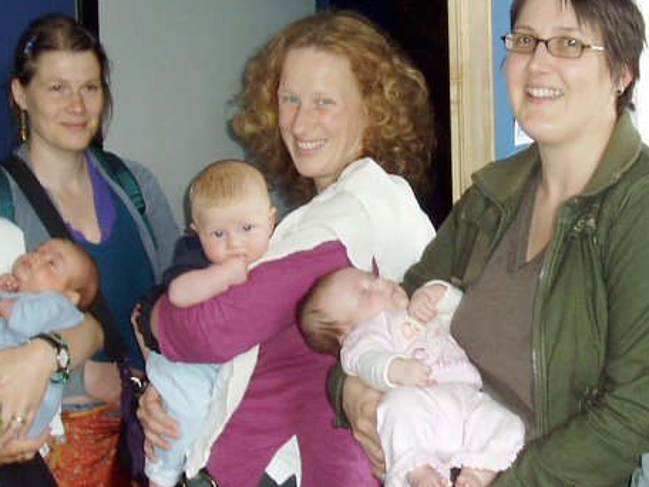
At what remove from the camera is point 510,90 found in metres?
1.95

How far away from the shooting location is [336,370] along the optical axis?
2.13m

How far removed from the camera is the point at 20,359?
238 cm

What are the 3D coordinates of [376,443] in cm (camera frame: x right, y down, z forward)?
(8, 33, 203)

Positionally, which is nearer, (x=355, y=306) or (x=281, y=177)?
(x=355, y=306)

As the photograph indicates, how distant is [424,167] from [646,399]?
0.89 m

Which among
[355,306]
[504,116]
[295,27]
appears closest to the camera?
[355,306]

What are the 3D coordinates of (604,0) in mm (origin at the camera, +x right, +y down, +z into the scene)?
(423, -367, 1874)

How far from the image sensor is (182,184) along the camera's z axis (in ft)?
17.3

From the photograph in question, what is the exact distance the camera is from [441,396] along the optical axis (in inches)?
76.4

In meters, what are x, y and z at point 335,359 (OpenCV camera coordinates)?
(0.02, 0.21, 2.24)

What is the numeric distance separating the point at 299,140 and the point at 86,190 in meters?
0.87

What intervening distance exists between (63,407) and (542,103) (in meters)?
1.42

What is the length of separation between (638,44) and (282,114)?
77cm

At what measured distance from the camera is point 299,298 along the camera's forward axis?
215cm

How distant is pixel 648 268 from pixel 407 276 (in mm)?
603

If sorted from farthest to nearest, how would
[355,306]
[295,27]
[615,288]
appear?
[295,27], [355,306], [615,288]

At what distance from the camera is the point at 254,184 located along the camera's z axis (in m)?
2.31

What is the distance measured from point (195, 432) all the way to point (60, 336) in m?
0.39

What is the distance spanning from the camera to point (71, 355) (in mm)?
2535

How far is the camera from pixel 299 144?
7.85ft

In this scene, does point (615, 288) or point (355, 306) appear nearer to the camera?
point (615, 288)

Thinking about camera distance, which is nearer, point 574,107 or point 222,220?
point 574,107
